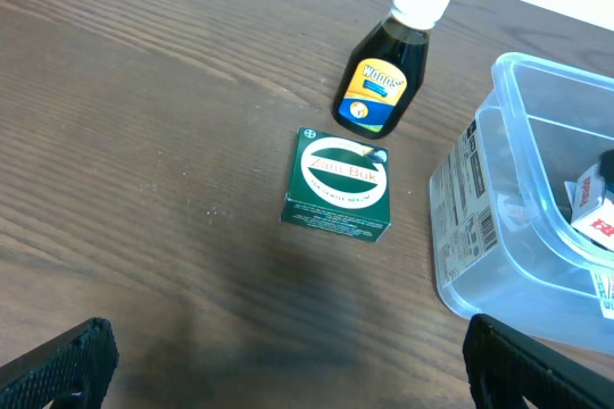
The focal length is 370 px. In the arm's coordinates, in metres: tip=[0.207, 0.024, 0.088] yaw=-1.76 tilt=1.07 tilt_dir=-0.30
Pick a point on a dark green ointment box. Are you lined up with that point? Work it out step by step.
Dark green ointment box: pixel (338, 193)
Spot straight below the gripper: (236, 392)
Gap right in the image: about 0.051 m
Gap up in the image: about 0.107 m
Image right, in the arm's axes = (cos(yaw), sin(yaw)) = (cos(-1.76), sin(-1.76)) = (-0.188, -0.982)
Image up, in the arm's axes = (-sin(yaw), cos(yaw)) = (0.982, -0.188)
Move = gap right * image right + gap up * image up = 0.051 * (-0.188, -0.982) + 0.107 * (0.982, -0.188) = (0.095, -0.070) m
New position = tip + move = (0.207, 0.024) + (0.095, -0.070) = (0.302, -0.046) m
Length of the move = sqrt(0.095^2 + (-0.070)^2) = 0.118 m
Lined up (within 0.02 m)? 0.118 >= 0.02, so no
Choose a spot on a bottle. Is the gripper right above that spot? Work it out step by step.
Bottle: pixel (381, 83)
Spot straight below the gripper: (236, 392)
Gap right in the image: about 0.079 m
Gap up in the image: about 0.187 m
Image right, in the arm's axes = (cos(yaw), sin(yaw)) = (cos(-1.76), sin(-1.76)) = (-0.188, -0.982)
Image up, in the arm's axes = (-sin(yaw), cos(yaw)) = (0.982, -0.188)
Move = gap right * image right + gap up * image up = 0.079 * (-0.188, -0.982) + 0.187 * (0.982, -0.188) = (0.169, -0.113) m
New position = tip + move = (0.207, 0.024) + (0.169, -0.113) = (0.376, -0.089) m
Length of the move = sqrt(0.169^2 + (-0.113)^2) = 0.203 m
Lined up (within 0.02 m)? 0.203 >= 0.02, so no
